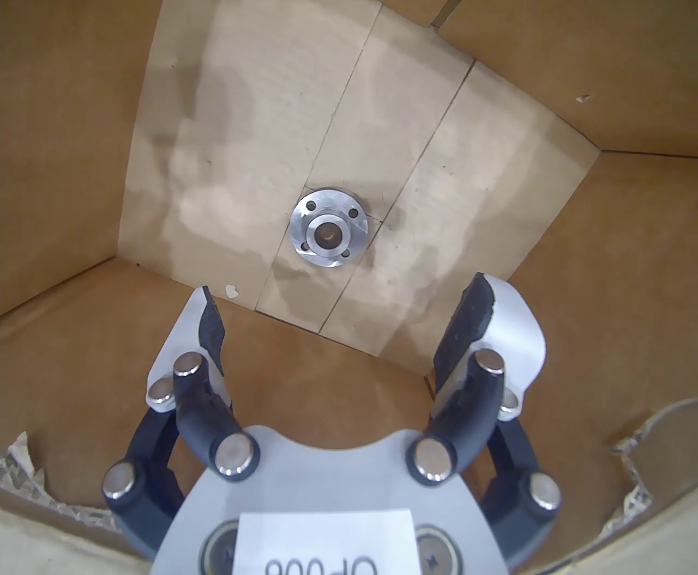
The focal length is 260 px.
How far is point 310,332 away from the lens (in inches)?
8.90

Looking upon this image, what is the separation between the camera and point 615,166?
0.151 meters

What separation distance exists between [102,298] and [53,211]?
5.7 cm

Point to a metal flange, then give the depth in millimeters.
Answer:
(329, 236), 179 millimeters

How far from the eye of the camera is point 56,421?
0.320 feet

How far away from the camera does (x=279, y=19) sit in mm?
136

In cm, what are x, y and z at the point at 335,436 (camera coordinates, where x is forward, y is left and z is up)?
(15.8, 0.2, -9.5)

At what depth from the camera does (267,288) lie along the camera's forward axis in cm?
20.8

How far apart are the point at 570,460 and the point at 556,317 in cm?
7.9

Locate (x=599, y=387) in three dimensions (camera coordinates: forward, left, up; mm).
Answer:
(120, -130, -54)

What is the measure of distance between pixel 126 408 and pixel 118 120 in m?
0.158

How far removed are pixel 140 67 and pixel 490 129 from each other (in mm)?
214

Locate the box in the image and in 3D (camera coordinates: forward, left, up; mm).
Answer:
(82, 136), at (125, 133, 75)

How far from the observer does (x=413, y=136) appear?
0.530 feet

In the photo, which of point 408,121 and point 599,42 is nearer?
point 599,42

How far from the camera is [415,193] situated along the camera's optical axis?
0.176 meters

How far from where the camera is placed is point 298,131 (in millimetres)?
161

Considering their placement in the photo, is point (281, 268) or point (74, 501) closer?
point (74, 501)

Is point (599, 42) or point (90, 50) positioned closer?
point (599, 42)
